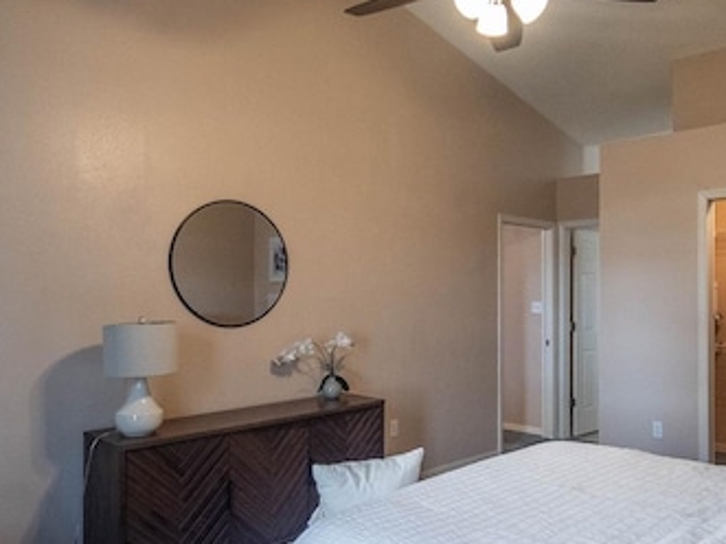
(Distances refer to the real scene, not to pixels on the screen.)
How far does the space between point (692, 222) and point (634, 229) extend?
0.40 m

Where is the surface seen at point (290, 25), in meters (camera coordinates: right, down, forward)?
(-0.40, -1.47, 4.06)

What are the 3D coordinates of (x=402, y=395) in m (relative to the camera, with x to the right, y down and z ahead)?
(0.30, 0.88, 4.57)

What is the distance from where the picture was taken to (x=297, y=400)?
3985 millimetres

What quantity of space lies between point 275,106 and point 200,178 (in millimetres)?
665

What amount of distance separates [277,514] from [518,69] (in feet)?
12.0

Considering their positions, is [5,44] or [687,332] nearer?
[5,44]

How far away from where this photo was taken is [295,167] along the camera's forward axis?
408 centimetres

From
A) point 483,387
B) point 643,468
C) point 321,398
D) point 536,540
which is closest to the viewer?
point 536,540

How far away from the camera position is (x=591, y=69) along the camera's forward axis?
4.79 meters

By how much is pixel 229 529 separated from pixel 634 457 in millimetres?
1929

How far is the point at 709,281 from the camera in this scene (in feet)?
13.2

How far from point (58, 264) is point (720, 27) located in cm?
415

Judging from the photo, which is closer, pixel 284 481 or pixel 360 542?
pixel 360 542

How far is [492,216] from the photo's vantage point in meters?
5.20

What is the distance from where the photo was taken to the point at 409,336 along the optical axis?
182 inches

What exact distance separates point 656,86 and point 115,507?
462 centimetres

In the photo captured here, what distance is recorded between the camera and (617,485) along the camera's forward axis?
211 cm

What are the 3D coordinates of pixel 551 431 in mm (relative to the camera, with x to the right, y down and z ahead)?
(1741, 1463, 5713)

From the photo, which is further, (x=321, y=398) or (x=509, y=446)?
(x=509, y=446)

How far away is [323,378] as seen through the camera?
162 inches

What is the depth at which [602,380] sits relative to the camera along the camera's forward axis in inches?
177

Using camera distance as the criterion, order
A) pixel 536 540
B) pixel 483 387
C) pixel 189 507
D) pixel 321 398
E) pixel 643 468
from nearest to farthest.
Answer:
1. pixel 536 540
2. pixel 643 468
3. pixel 189 507
4. pixel 321 398
5. pixel 483 387
